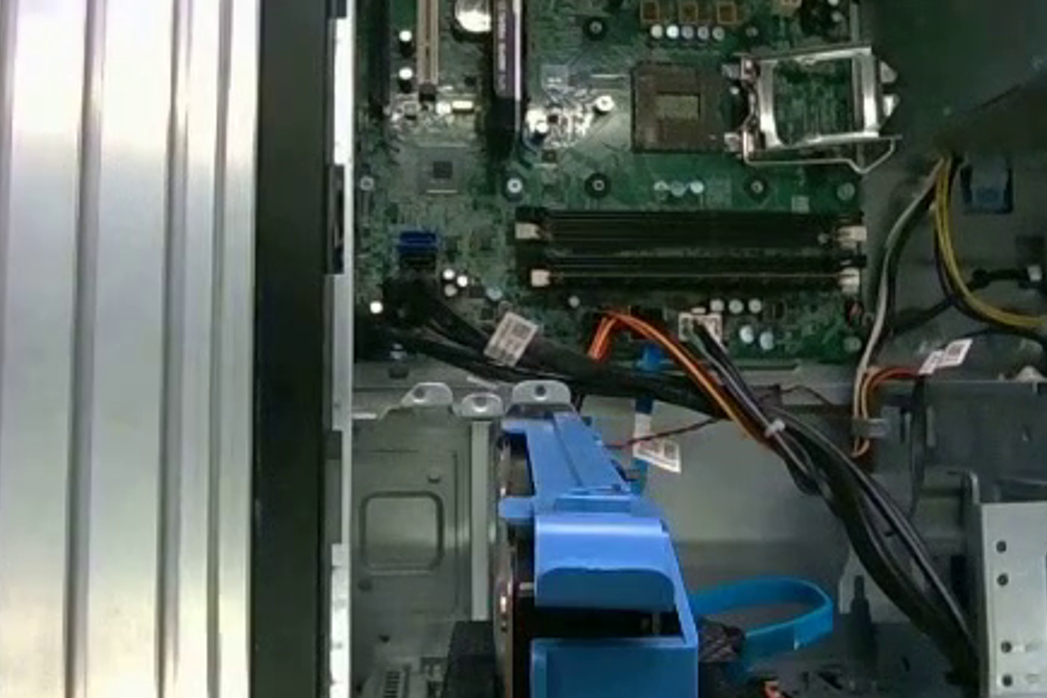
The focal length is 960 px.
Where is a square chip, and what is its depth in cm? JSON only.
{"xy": [677, 99], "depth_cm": 44.7}
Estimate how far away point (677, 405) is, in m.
0.383
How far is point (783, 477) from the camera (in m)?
0.454
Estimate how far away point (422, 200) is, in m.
0.432
